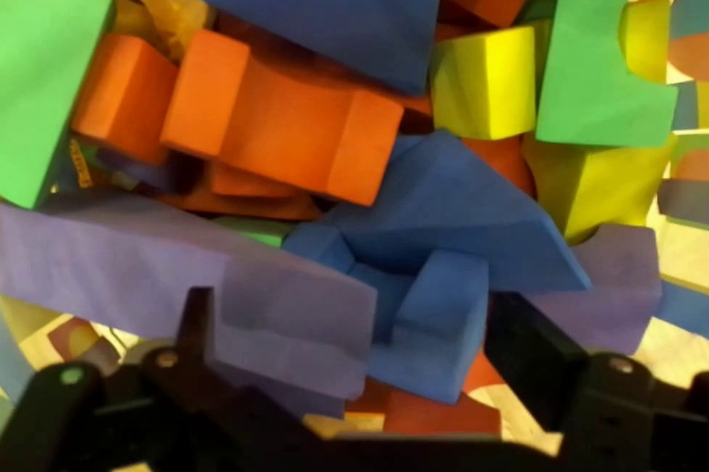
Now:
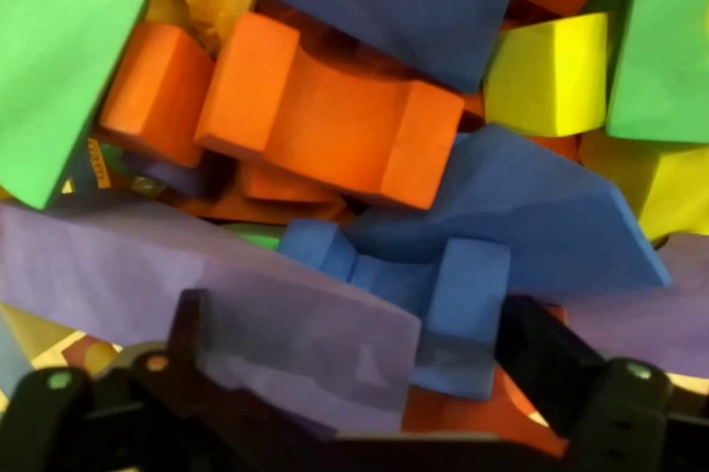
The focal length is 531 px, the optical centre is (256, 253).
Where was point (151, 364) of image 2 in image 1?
on the gripper
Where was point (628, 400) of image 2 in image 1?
on the gripper
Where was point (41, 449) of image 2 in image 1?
on the gripper
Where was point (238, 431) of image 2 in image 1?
on the gripper
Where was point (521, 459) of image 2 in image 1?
on the gripper
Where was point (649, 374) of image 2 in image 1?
on the gripper
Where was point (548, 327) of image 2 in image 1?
on the gripper
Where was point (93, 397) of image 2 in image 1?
on the gripper
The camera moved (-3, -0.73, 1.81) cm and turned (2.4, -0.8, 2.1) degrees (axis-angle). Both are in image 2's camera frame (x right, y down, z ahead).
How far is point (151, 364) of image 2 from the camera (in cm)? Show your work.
Same point in image 1: it moves with the camera, so can't triangulate
Depth ~ 11.2 cm
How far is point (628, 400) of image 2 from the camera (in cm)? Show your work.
Same point in image 1: it moves with the camera, so can't triangulate
Depth ~ 9.8 cm
